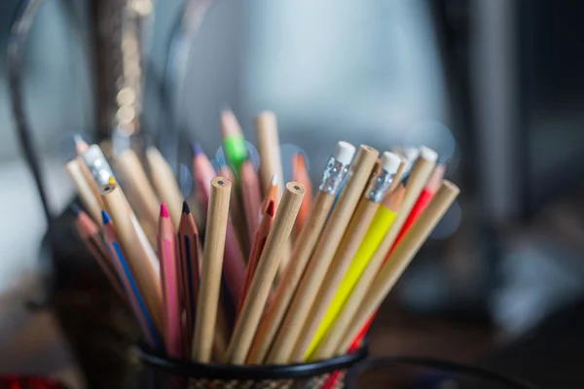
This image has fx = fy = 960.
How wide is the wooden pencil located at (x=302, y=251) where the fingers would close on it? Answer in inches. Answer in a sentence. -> The width of the wooden pencil located at (x=302, y=251) is 0.3 inches.
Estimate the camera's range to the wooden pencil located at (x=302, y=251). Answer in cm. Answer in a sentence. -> From where the picture was taken, the wooden pencil located at (x=302, y=251) is about 35.3 centimeters away.
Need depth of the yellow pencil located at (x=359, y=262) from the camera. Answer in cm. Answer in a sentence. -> From where the picture was taken, the yellow pencil located at (x=359, y=262) is about 35.9 centimeters away.
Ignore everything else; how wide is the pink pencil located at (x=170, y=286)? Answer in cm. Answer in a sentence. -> The pink pencil located at (x=170, y=286) measures 0.6 centimeters across.
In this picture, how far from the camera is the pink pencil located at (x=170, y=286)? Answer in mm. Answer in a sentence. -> Measured from the camera, the pink pencil located at (x=170, y=286) is 358 millimeters away.
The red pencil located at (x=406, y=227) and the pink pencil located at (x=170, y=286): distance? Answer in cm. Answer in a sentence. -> The estimated distance from the pink pencil located at (x=170, y=286) to the red pencil located at (x=406, y=227) is 9.3 centimeters.
